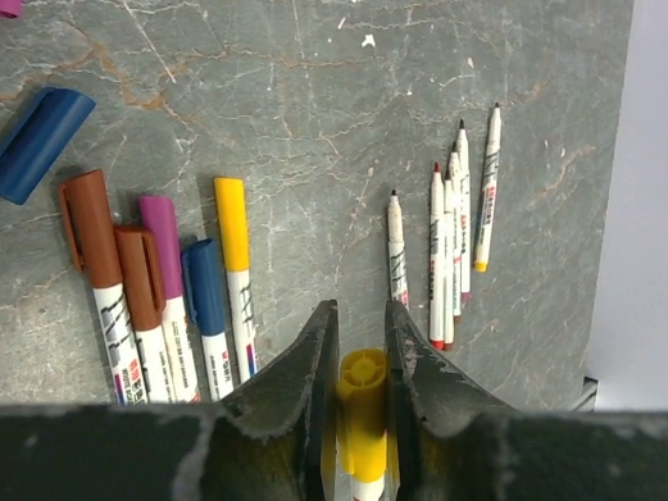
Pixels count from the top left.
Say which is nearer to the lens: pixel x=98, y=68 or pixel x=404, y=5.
pixel x=98, y=68
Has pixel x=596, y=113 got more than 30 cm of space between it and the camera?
yes
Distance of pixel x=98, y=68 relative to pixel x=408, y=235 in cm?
approx. 20.6 cm
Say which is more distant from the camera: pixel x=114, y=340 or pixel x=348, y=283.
pixel x=348, y=283
